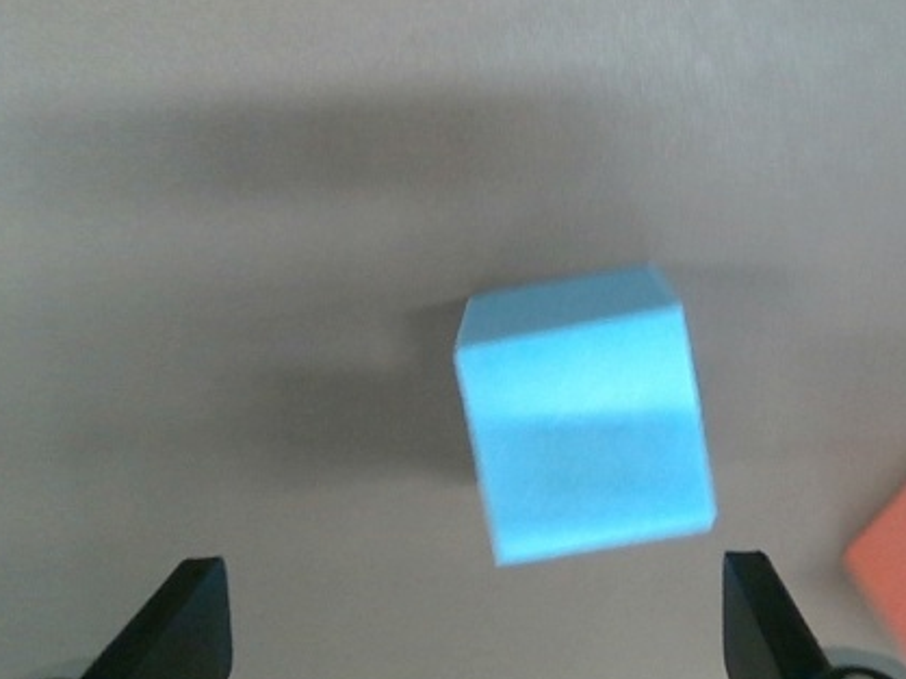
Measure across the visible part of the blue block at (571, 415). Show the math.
Physical size ≈ 5.8 cm
Opposite edges: (471, 433), (696, 394)
Size in the image = sqrt((696 - 471)^2 + (433 - 394)^2) = 228 px
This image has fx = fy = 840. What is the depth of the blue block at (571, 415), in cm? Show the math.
Distance = focal length * physical size / size in the image = 840 * 5.8 / 228 = 21.4 cm
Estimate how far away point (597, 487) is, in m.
0.22
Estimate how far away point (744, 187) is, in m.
0.26
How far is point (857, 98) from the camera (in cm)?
25.2
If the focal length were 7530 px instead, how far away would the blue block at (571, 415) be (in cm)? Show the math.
Distance = focal length * physical size / size in the image = 7530 * 5.8 / 228 = 191.6 cm
